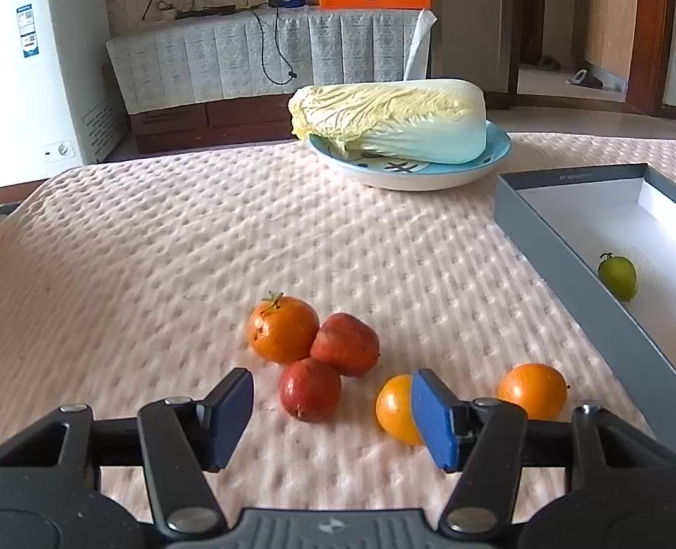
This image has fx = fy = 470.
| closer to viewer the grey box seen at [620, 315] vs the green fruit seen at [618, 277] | The grey box. |
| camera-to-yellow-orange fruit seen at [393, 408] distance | 20.7 cm. |
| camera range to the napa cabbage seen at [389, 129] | 42.9 cm. |
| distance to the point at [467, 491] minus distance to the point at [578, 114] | -216.2 cm. |
